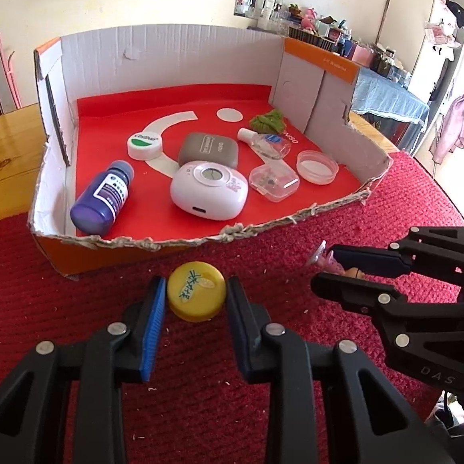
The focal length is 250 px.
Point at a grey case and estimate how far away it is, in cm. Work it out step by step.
Location: (209, 149)
Edges: (180, 149), (238, 151)
Span in the image = sqrt((238 - 180)^2 + (151 - 149)^2) = 58 px
Actual span ≈ 4.8 cm
Distance from the camera = focal length * actual span / span in the image = 250 * 4.8 / 58 = 20.7 cm
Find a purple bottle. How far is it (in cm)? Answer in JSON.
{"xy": [102, 197], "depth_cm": 13.4}
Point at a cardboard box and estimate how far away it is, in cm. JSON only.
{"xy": [155, 59], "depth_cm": 22.7}
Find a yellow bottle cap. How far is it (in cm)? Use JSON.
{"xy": [195, 295], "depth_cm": 11.3}
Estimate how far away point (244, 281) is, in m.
0.144
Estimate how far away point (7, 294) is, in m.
0.118
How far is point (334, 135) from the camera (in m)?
0.224
